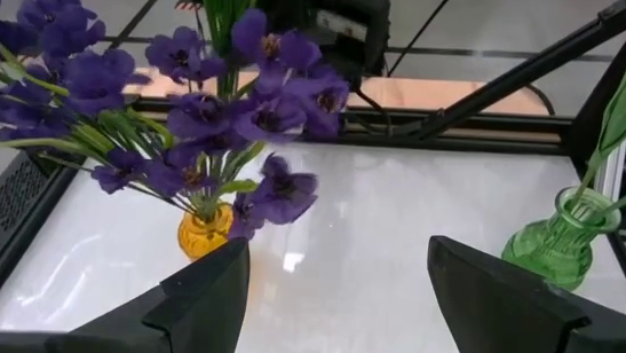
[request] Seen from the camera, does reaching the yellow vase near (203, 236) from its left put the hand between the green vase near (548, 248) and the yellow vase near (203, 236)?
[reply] no
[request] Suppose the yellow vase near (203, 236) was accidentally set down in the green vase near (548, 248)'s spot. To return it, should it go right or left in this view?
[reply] left
